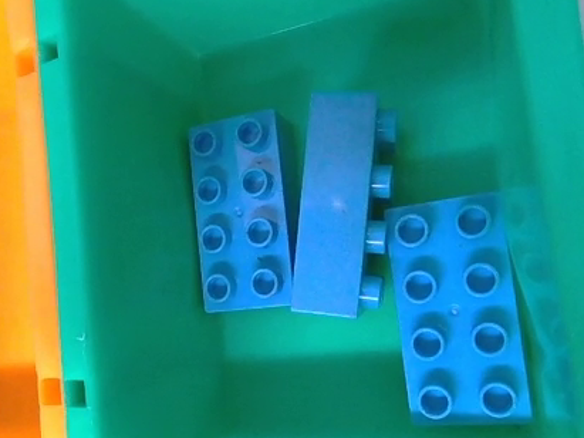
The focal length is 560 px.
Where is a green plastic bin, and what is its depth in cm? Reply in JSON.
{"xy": [253, 424], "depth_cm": 20.0}
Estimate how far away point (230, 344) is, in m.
0.205
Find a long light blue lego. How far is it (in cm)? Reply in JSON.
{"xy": [238, 174], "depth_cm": 18.5}
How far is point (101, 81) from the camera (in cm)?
15.5
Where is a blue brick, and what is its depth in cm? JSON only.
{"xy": [465, 370], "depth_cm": 15.3}
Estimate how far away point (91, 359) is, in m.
0.139
